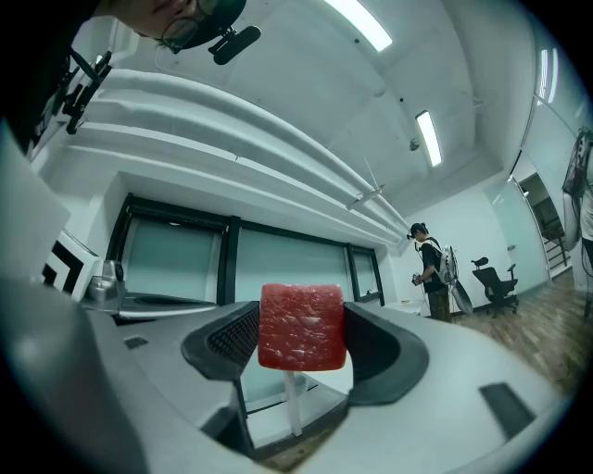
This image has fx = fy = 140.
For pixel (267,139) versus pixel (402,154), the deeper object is pixel (402,154).
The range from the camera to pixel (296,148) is 83.2 centimetres.
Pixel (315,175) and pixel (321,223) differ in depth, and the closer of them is pixel (315,175).
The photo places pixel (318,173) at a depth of 109.8 centimetres.
